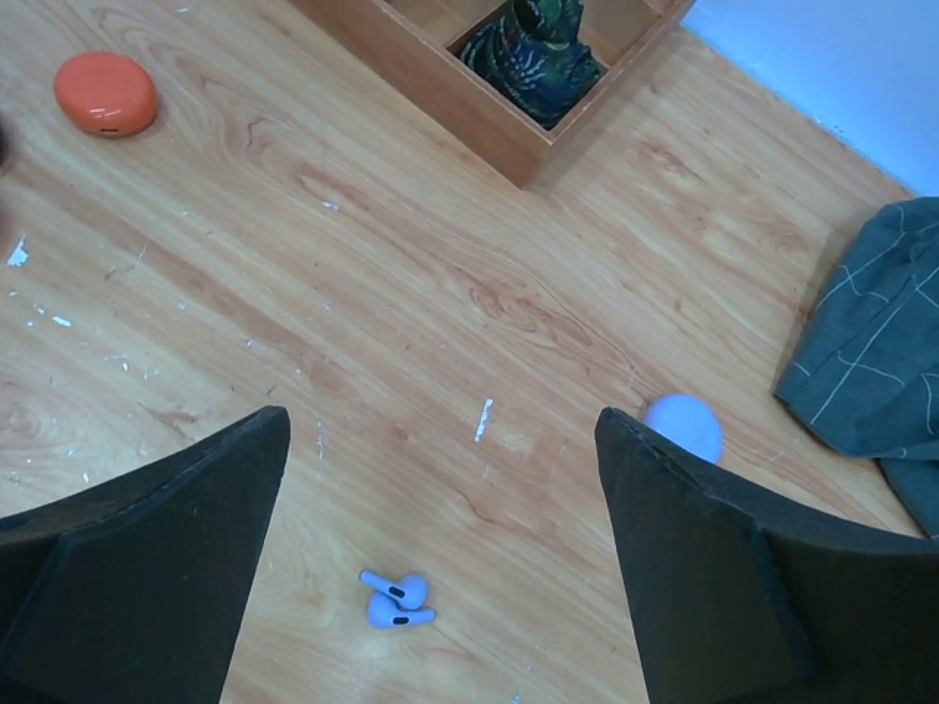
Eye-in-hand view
**Given the gripper's current pointing direction, how far ahead of the fingertips is the orange charging case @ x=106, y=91? Measure in mm. Leave out the unit.**
221

**What is the depth value of the pale lavender earbud @ x=383, y=612? Measure in mm. Leave out the unit.**
263

**can u tell if the orange charging case is left or right of gripper**
left

**Tell me whether the pale lavender earbud @ x=383, y=612 is left or right of the end effector.**
left

